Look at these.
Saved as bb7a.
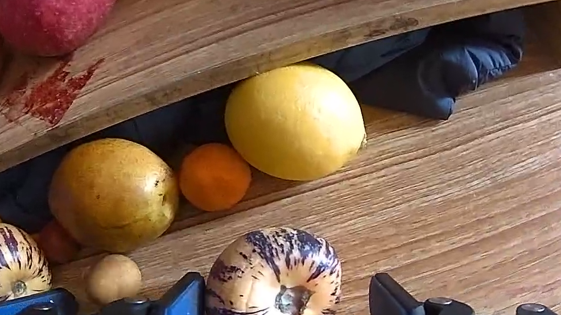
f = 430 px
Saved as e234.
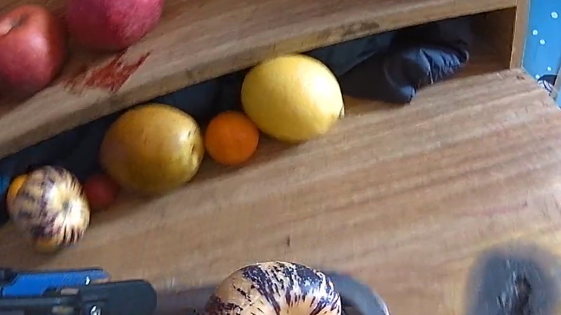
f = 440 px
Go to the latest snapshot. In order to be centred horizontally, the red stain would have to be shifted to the right.
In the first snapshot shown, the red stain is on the left.
